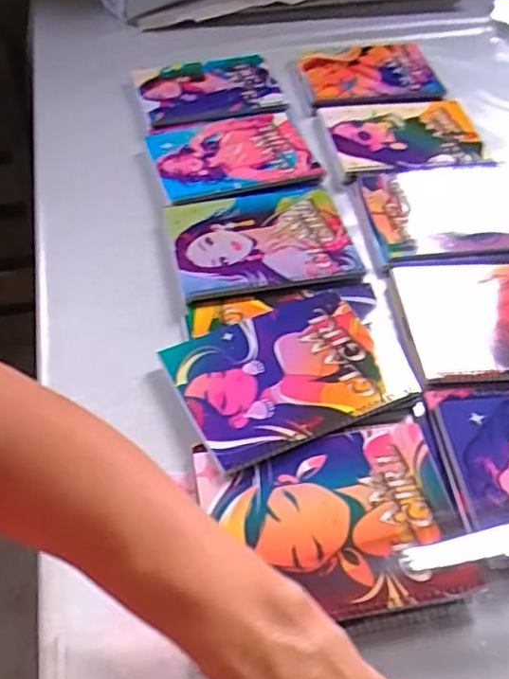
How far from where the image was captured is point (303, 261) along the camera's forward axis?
660 millimetres

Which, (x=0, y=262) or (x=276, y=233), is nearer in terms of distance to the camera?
(x=276, y=233)

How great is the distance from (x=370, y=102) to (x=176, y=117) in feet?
0.86

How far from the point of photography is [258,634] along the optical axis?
21.7cm

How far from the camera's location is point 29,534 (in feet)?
0.86

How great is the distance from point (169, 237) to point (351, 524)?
370 mm

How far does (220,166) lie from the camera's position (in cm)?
75.1

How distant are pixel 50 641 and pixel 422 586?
0.27 metres

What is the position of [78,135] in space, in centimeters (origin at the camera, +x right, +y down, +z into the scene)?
(-23.8, -27.4, 82.8)

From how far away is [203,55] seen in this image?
95.4 centimetres

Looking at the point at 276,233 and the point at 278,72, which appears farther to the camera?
the point at 278,72

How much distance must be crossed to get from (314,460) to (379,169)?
1.336 feet

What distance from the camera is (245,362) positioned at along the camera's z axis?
57.2 centimetres

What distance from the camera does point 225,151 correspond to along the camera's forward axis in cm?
76.4

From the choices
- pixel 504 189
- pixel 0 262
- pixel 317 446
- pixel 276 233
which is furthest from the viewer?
pixel 0 262

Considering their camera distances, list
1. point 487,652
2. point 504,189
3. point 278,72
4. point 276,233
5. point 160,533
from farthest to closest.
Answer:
point 278,72 → point 504,189 → point 276,233 → point 487,652 → point 160,533

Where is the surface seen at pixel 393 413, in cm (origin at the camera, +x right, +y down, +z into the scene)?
(12.4, 6.6, 55.2)

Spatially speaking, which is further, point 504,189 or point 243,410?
point 504,189

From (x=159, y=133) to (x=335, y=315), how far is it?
36.6cm

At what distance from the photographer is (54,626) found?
433mm

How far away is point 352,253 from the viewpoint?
0.67m

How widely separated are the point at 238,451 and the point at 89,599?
6.30 inches

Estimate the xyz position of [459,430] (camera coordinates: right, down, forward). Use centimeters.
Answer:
(17.8, 7.9, 54.2)
